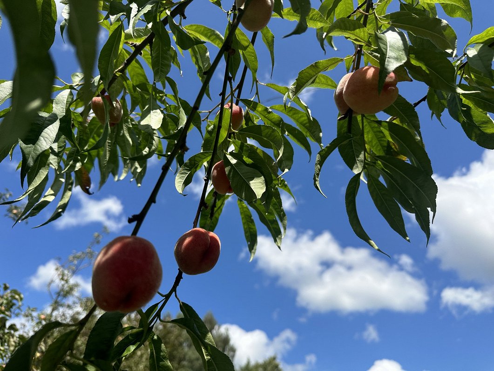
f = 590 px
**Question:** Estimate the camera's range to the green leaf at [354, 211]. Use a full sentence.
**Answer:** From where the picture was taken, the green leaf at [354, 211] is about 649 millimeters away.

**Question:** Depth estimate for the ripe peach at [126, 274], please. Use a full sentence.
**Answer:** Judging by eye, the ripe peach at [126, 274] is 502 millimeters from the camera.

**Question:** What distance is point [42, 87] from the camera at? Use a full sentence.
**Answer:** The camera is separated from point [42, 87] by 297 millimeters.

